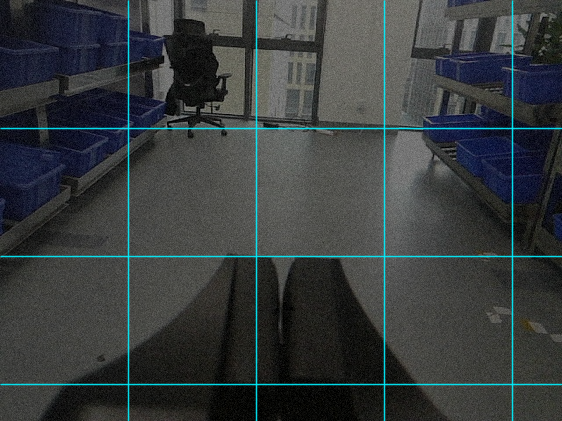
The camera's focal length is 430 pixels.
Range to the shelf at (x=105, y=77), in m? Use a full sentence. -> From the viewpoint of this photo, the shelf at (x=105, y=77) is 2.64 m away.
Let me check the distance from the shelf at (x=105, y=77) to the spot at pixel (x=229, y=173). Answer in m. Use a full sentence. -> A straight line from the shelf at (x=105, y=77) to the spot at pixel (x=229, y=173) would be 1.09 m long.
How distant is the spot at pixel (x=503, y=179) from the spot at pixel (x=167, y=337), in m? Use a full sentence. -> The vector from the spot at pixel (x=167, y=337) to the spot at pixel (x=503, y=179) has a length of 2.48 m.
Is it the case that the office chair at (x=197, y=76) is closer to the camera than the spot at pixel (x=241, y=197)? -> No
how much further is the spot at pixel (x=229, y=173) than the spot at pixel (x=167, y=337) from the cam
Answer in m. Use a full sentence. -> The spot at pixel (x=229, y=173) is more remote from the camera than the spot at pixel (x=167, y=337) by 3.20 m.
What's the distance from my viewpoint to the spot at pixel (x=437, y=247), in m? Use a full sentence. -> The photo places the spot at pixel (x=437, y=247) at a depth of 2.29 m.
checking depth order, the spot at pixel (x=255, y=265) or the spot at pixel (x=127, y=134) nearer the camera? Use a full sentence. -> Depth-wise, of the spot at pixel (x=255, y=265) and the spot at pixel (x=127, y=134), the nearer is the spot at pixel (x=255, y=265).
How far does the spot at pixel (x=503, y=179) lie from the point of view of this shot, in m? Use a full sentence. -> From where the picture was taken, the spot at pixel (x=503, y=179) is about 2.24 m away.
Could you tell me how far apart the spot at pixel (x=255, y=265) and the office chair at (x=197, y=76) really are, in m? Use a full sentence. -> Measured in 3D, the distance from the spot at pixel (x=255, y=265) to the office chair at (x=197, y=76) is 4.29 m.
